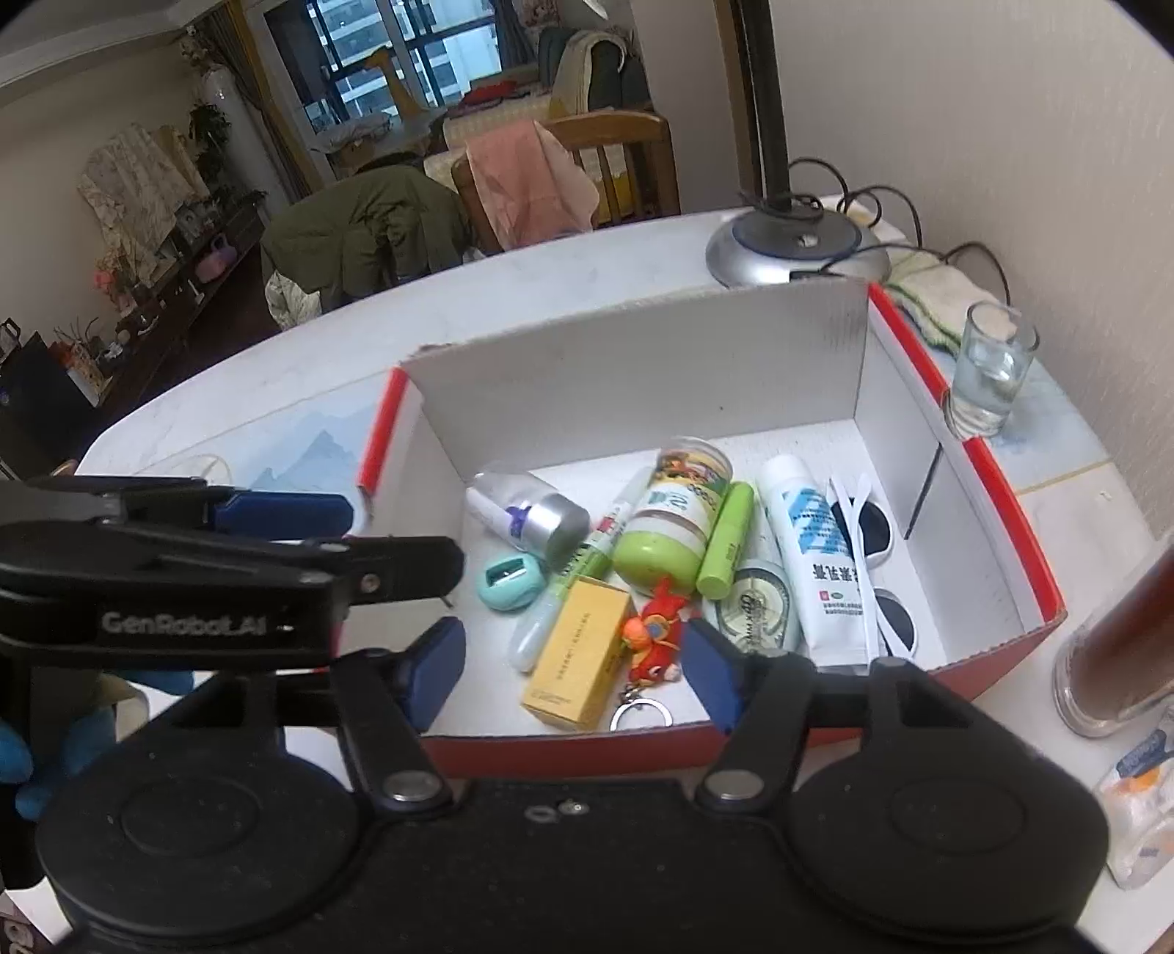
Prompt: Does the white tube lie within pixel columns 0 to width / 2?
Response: no

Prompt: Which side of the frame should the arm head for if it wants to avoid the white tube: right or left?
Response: left

